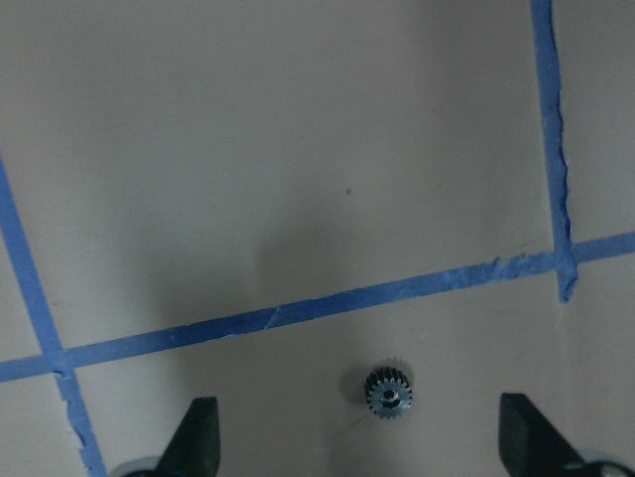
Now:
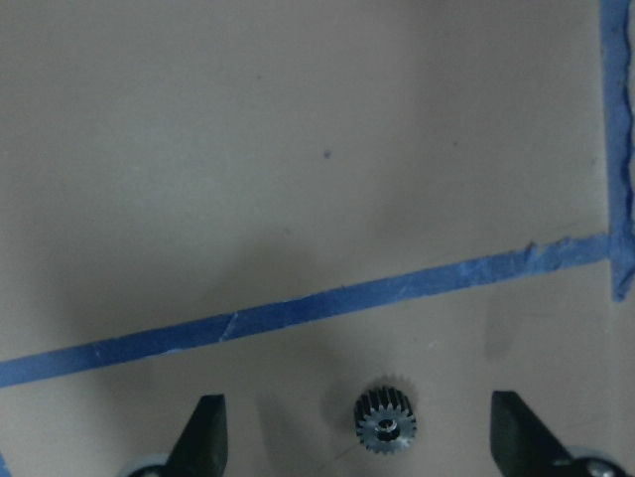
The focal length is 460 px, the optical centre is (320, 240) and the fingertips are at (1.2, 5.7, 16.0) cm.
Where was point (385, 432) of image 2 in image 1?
[388, 402]
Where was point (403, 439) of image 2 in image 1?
[402, 406]
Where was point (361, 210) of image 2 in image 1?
[372, 231]
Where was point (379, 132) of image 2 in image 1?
[386, 177]
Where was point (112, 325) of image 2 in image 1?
[185, 315]
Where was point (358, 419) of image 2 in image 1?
[368, 389]
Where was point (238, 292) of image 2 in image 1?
[280, 292]
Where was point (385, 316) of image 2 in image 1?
[389, 311]
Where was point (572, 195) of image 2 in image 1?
[526, 223]
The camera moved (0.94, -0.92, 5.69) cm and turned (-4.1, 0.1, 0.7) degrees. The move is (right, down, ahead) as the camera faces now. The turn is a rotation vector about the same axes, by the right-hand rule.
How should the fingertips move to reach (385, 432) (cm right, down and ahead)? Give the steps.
Match in image 1: (388, 402)
Lens distortion: small
Without the rotation = (388, 402) rotated by (4.1, -0.1, -0.7) degrees = (387, 365)
Shift in y = 365 - 432 = -67 px
Pixels from centre = 365 - 240 = 125 px
Depth = (focal length * move down - pixels from centre * move ahead) / shift = (460 * (-0.92) - 125 * 5.69) / (-67) = (-423.2 - 711.25) / (-67) = -1134.45 / (-67) = 16.9 cm
Right of the camera = (x - centre x) * depth / focal length = (385 - 320) * 16.9 / 460 = 2.4 cm
Down from the camera = (y - centre y) * depth / focal length = (432 - 240) * 16.9 / 460 = 7.1 cm
From the fingertips = (right, down, depth) - fingertips = (2.4, 7.1, 16.9) - (1.2, 5.7, 16.0) = (1.2, 1.4, 0.9) cm
Between the fingers? maybe
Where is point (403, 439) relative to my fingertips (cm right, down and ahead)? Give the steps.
Match in image 1: (402, 406)
Lens distortion: small
Without the rotation = (402, 406) rotated by (4.1, -0.1, -0.7) degrees = (401, 369)
Shift in y = 369 - 439 = -70 px
Pixels from centre = 369 - 240 = 129 px
Depth = (focal length * move down - pixels from centre * move ahead) / shift = (460 * (-0.92) - 129 * 5.69) / (-70) = (-423.2 - 734.01) / (-70) = -1157.21 / (-70) = 16.5 cm
Right of the camera = (x - centre x) * depth / focal length = (403 - 320) * 16.5 / 460 = 3.0 cm
Down from the camera = (y - centre y) * depth / focal length = (439 - 240) * 16.5 / 460 = 7.1 cm
From the fingertips = (right, down, depth) - fingertips = (3.0, 7.1, 16.5) - (1.2, 5.7, 16.0) = (1.8, 1.4, 0.5) cm
Between the fingers? maybe
